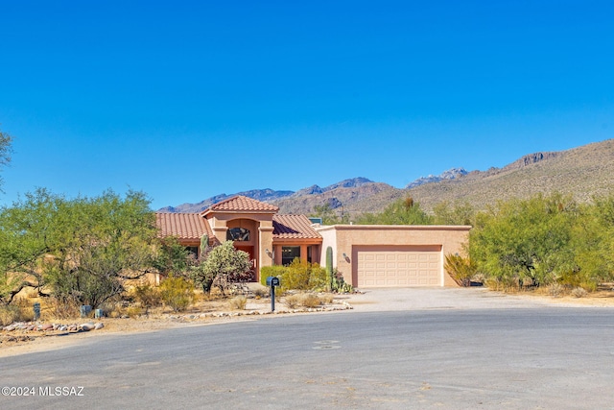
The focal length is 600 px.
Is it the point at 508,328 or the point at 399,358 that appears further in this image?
the point at 508,328

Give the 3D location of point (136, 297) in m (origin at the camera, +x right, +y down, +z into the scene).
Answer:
(-6.46, 3.50, 22.94)

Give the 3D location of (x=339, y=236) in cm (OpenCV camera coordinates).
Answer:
(181, 178, 3406)

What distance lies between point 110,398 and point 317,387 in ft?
9.58

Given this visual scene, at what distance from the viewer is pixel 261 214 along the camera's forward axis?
3762 centimetres

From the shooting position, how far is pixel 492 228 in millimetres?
29484

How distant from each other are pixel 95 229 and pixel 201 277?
7.42 meters

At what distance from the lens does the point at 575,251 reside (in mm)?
27266

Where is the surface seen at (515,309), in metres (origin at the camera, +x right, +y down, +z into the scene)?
(7.14, 3.58, 20.67)

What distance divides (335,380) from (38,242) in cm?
1350

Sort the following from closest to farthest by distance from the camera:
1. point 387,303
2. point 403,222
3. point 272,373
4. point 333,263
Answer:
point 272,373, point 387,303, point 333,263, point 403,222

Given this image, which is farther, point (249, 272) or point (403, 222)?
point (403, 222)

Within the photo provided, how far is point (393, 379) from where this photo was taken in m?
9.39

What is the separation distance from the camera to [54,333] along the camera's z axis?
1553 centimetres

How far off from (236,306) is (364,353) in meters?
10.4

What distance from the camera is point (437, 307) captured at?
22.0m

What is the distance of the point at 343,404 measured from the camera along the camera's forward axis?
7.93 m

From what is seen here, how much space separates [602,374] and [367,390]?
3.92m

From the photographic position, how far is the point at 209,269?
26.7 metres

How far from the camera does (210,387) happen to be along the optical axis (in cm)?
901

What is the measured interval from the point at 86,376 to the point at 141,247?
11.2 metres

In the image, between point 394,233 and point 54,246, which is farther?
point 394,233

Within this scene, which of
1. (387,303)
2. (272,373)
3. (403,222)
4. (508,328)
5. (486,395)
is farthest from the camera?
(403,222)
